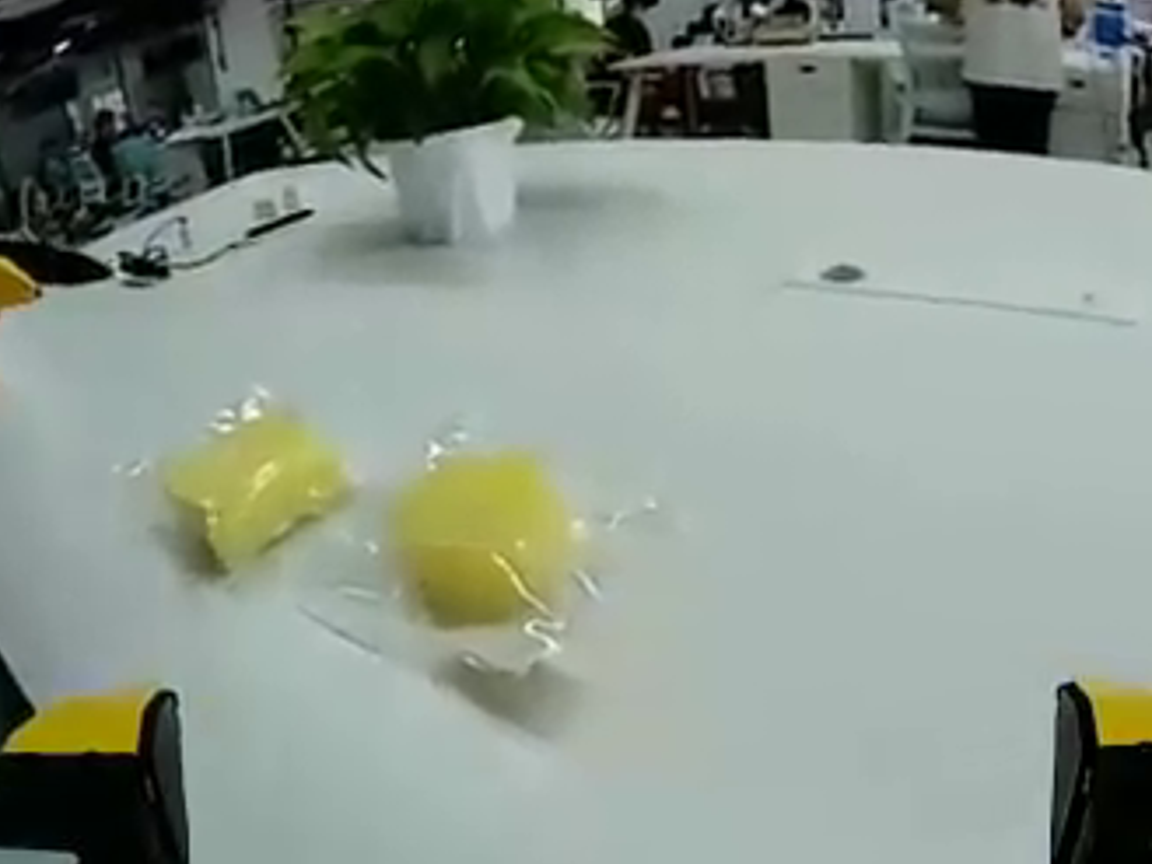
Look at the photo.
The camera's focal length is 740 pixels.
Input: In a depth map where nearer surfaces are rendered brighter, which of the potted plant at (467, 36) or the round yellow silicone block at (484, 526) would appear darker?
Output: The potted plant
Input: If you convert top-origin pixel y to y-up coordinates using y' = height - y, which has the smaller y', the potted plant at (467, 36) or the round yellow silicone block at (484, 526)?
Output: The round yellow silicone block
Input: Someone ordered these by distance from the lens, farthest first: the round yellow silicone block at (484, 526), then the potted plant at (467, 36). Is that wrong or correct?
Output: Wrong
